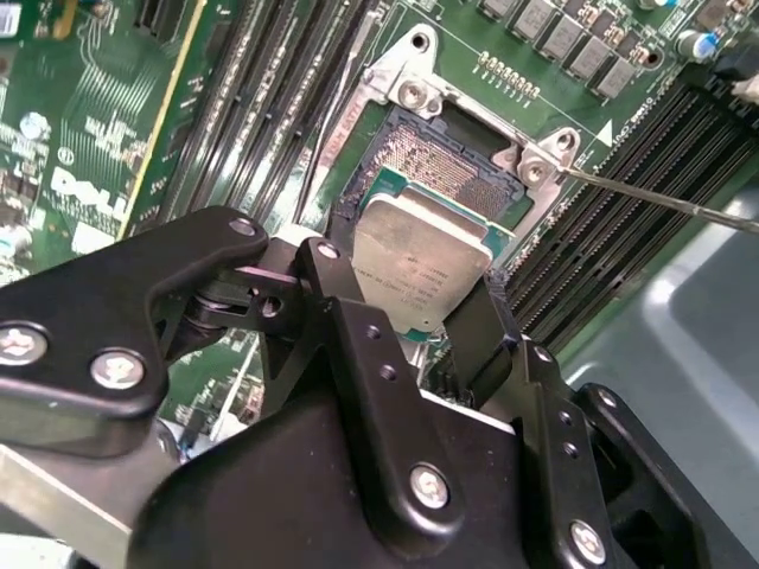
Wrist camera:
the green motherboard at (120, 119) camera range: 147 mm
